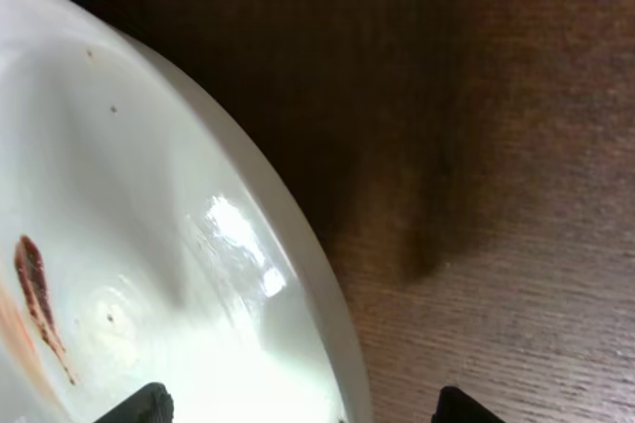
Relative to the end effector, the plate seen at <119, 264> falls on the left.
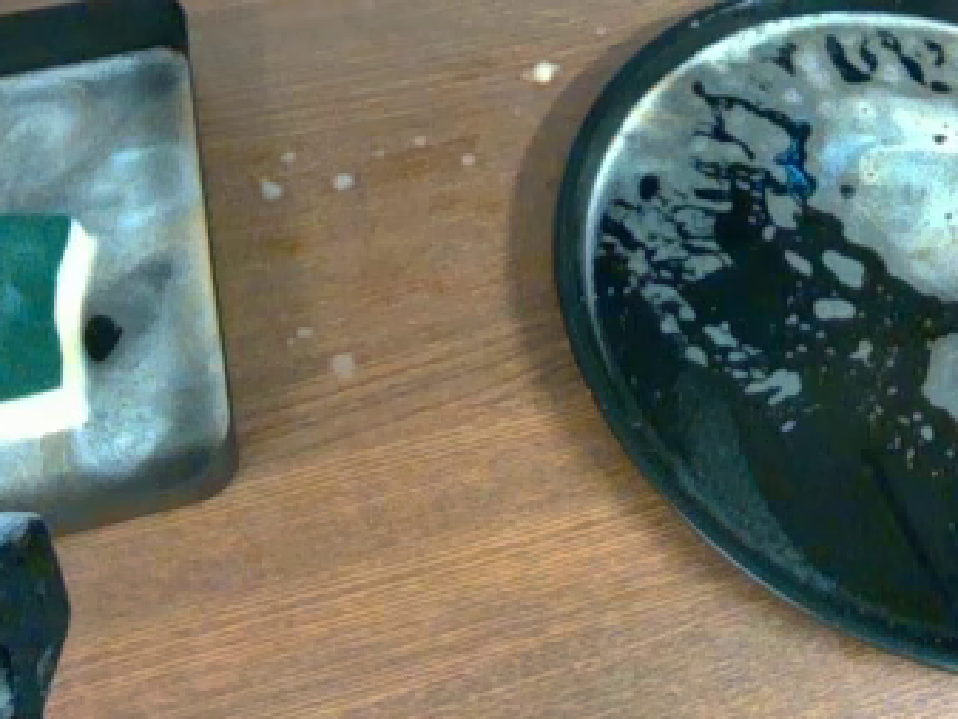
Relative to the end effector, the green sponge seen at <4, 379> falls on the left.
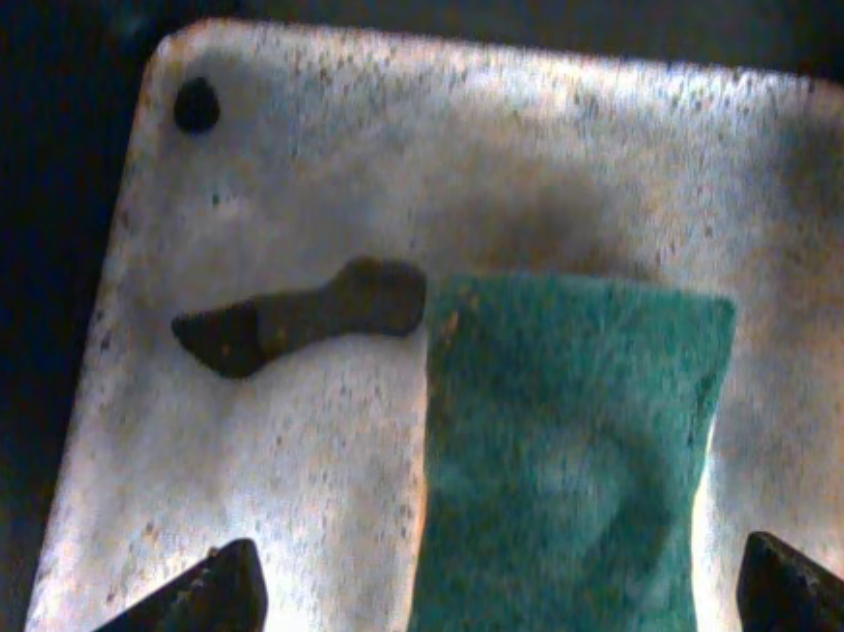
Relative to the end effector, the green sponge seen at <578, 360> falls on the right.
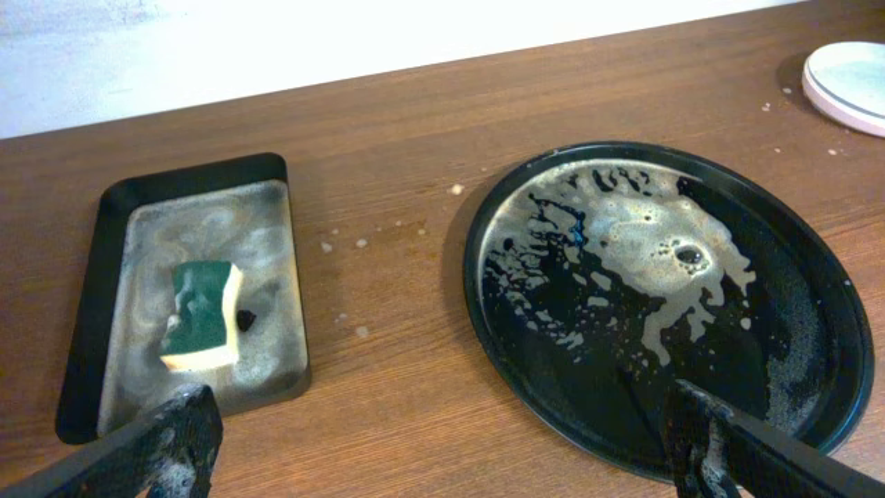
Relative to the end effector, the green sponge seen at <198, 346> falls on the left.
